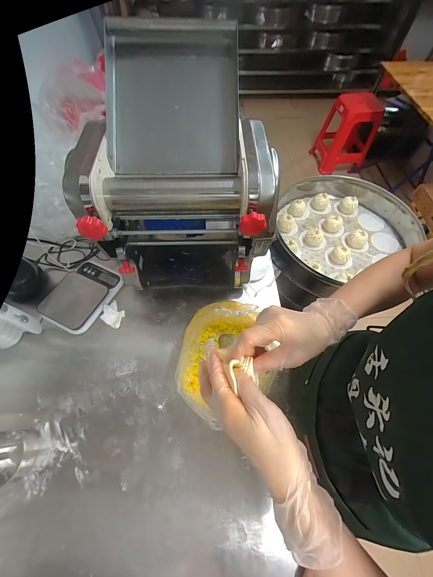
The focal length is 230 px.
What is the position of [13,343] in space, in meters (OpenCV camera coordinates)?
(-0.522, 0.141, 0.595)

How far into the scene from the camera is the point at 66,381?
0.553m

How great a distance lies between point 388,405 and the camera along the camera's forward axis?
9.60 inches

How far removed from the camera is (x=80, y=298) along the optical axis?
2.050 feet

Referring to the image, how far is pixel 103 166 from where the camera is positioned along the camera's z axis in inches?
15.94

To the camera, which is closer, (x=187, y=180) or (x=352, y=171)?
(x=187, y=180)

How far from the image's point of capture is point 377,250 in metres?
0.861

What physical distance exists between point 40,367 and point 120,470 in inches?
17.35

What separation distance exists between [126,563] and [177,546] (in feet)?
0.306

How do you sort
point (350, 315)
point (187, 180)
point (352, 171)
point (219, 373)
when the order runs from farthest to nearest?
point (352, 171)
point (187, 180)
point (350, 315)
point (219, 373)

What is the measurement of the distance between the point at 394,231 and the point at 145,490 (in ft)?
3.639

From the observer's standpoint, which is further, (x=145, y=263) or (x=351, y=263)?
(x=351, y=263)

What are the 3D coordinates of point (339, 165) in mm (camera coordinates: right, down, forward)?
(1027, -1031, 1939)

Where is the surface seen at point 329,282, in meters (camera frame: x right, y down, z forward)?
(0.340, -0.019, 0.694)

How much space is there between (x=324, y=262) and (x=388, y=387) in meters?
0.642

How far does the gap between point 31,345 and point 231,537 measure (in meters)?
0.651

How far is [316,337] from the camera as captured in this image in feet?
0.894

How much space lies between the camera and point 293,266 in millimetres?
768

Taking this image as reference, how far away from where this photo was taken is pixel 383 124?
183.6cm

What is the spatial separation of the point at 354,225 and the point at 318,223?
13.9cm

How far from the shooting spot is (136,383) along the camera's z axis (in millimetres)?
557

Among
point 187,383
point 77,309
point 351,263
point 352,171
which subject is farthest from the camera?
point 352,171

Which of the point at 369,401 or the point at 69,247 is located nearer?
the point at 369,401
